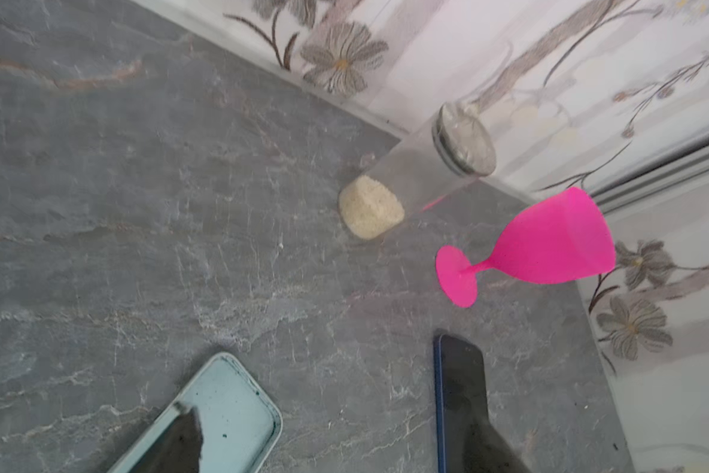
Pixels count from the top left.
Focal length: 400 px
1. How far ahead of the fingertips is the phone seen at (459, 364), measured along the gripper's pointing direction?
25.2 centimetres
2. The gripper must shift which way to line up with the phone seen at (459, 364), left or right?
right
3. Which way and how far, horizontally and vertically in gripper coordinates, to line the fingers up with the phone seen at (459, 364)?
14.3 centimetres right; 25.2 centimetres down
